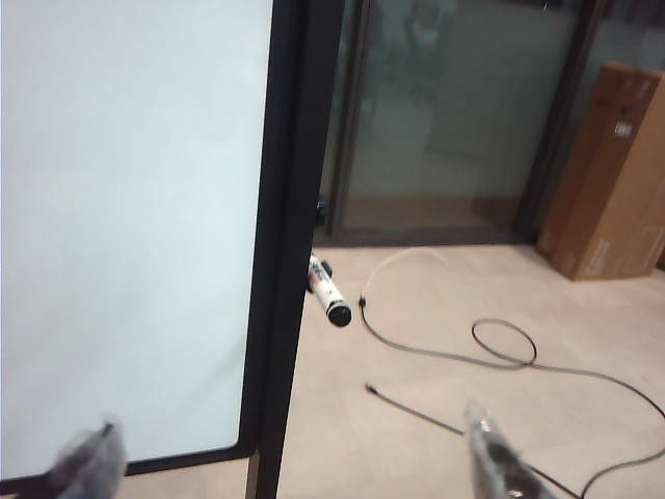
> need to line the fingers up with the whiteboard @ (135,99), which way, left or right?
left
